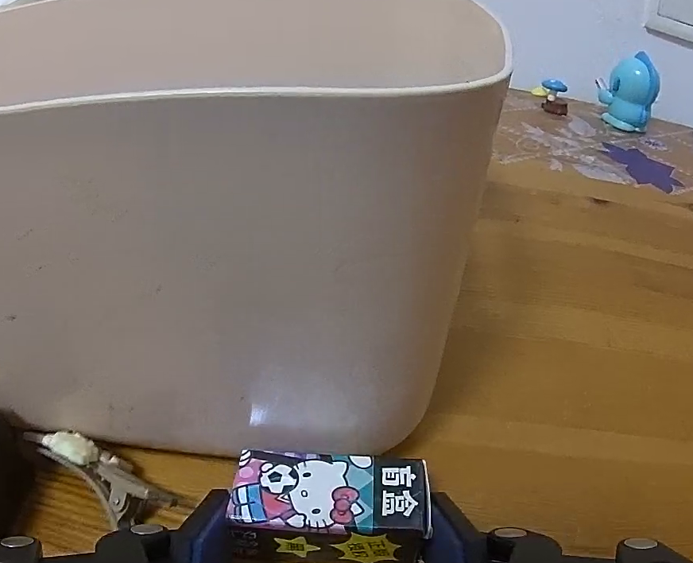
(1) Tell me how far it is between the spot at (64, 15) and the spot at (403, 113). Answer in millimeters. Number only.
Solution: 261
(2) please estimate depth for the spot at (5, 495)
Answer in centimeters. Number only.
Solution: 14.6
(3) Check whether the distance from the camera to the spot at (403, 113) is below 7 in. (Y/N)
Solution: Y
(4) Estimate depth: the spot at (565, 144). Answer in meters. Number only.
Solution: 0.417
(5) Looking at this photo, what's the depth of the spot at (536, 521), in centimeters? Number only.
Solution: 16.0
